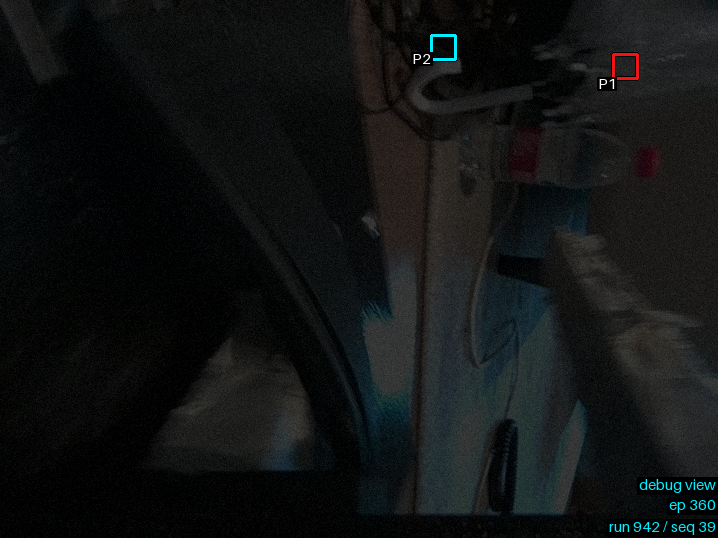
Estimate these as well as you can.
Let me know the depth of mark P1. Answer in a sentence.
The depth is 38.9 centimeters.
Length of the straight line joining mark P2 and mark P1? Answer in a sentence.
My estimate is 15.5 centimeters.
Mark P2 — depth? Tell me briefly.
Depth: 40.5 centimeters.
